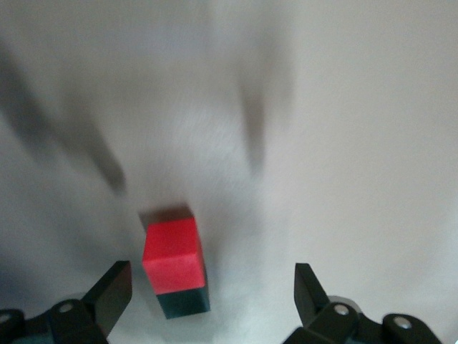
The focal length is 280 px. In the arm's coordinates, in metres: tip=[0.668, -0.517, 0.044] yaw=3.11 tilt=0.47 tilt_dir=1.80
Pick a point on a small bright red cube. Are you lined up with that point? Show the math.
Small bright red cube: pixel (171, 251)
Spot straight below the gripper: (208, 224)
Gap right in the picture: about -0.023 m
Gap up in the picture: about 0.013 m, ignoring height (the point only appears below the landing spot because of the viewpoint)
Picture right, in the arm's axes = (cos(yaw), sin(yaw)) = (cos(3.11), sin(3.11)) = (-1.000, 0.032)
Picture up, in the arm's axes = (-sin(yaw), cos(yaw)) = (-0.032, -1.000)
Move = gap right * picture right + gap up * picture up = -0.023 * (-1.000, 0.032) + 0.013 * (-0.032, -1.000) = (0.023, -0.014) m
Target = tip + move = (0.668, -0.517) + (0.023, -0.014) = (0.691, -0.531) m
Length of the move = sqrt(0.023^2 + (-0.014)^2) = 0.027 m
Lined up (within 0.02 m)? 0.027 >= 0.02, so no
